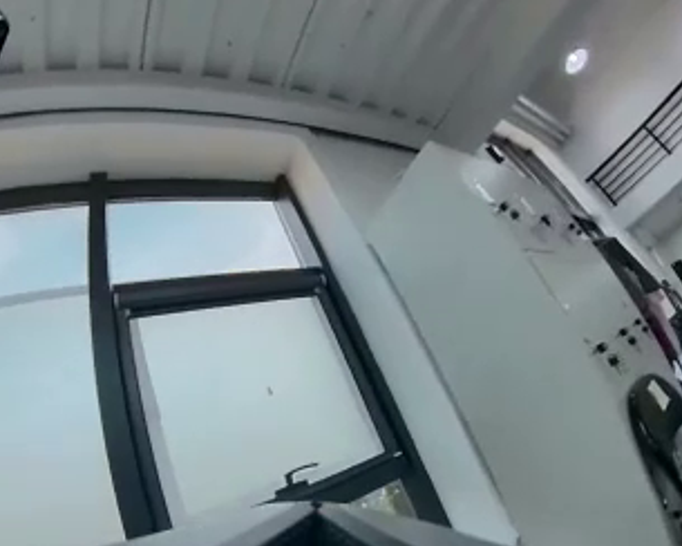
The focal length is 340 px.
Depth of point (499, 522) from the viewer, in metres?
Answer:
It's about 0.799 metres away.
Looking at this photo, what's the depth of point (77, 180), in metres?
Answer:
About 1.296 metres from the camera.
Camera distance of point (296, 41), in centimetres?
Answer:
It's roughly 159.4 centimetres from the lens.
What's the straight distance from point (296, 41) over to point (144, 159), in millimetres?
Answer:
Somewhere around 952 millimetres.
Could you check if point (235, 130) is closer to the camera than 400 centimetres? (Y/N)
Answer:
Y.
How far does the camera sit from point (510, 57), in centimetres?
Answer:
189.5 centimetres.
